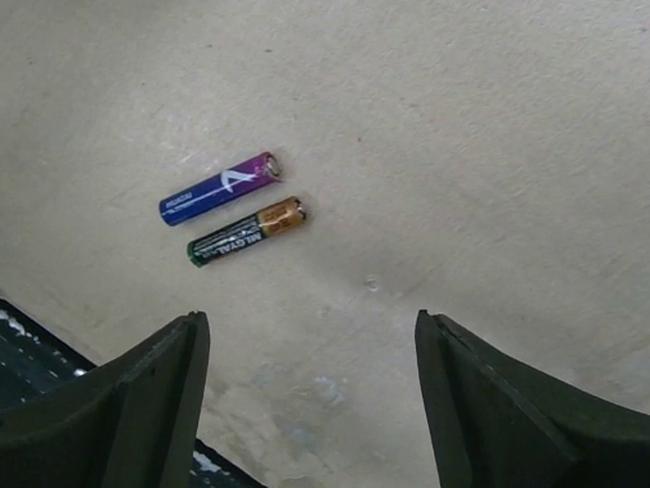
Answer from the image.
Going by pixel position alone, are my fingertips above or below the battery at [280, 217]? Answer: below
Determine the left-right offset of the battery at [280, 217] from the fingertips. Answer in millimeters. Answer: left 11 millimeters
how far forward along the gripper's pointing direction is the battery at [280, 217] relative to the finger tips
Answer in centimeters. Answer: 4.1 centimeters
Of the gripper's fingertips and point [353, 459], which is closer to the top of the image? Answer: the gripper's fingertips
